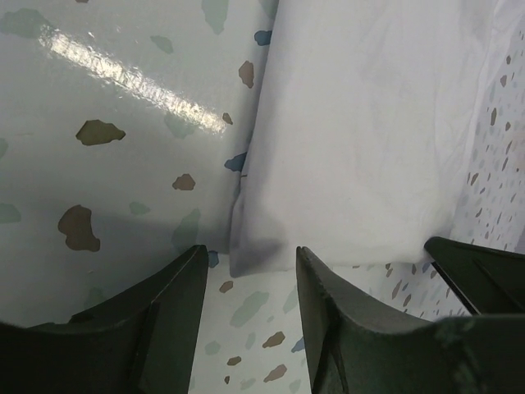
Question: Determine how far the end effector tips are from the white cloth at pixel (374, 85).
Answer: ~4.3 inches

